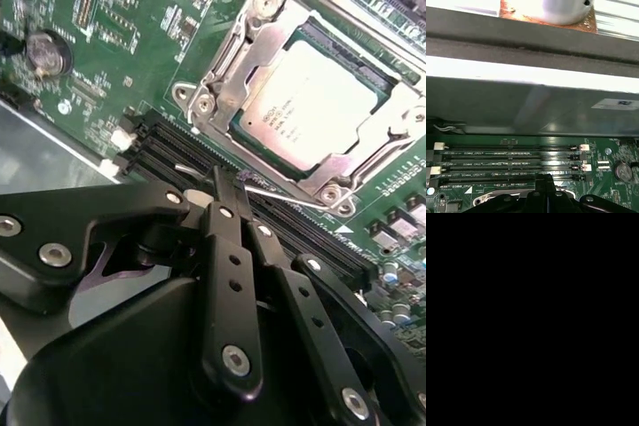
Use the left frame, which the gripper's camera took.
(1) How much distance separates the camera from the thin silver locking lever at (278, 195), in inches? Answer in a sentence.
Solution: The camera is separated from the thin silver locking lever at (278, 195) by 6.8 in.
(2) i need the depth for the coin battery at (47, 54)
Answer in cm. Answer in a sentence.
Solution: Relative to the camera, the coin battery at (47, 54) sits at a depth of 16.2 cm.
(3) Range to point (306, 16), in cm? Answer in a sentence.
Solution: From the viewpoint of this photo, point (306, 16) is 12.3 cm away.
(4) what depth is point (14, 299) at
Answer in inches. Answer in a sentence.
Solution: Along the camera's viewing axis, point (14, 299) is 2.7 in out.
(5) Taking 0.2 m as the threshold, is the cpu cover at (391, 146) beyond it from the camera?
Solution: No
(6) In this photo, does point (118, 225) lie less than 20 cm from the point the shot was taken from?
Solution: Yes
